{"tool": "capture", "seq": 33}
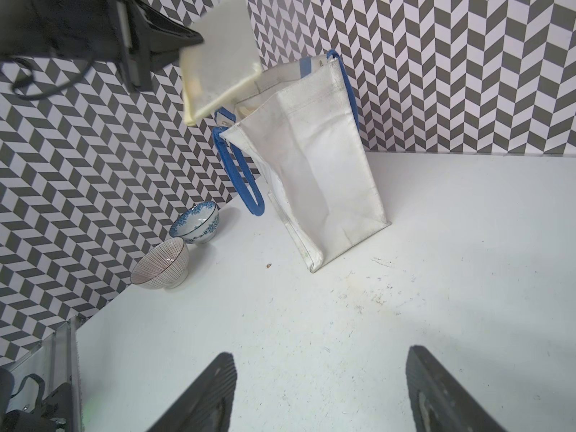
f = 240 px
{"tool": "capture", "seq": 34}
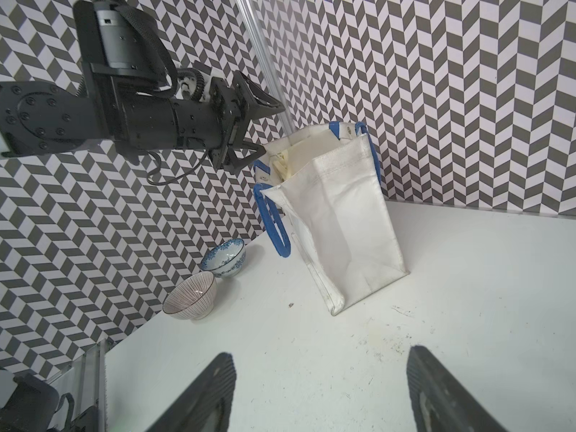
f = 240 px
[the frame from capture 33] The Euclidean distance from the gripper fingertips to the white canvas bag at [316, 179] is 25.7 cm.
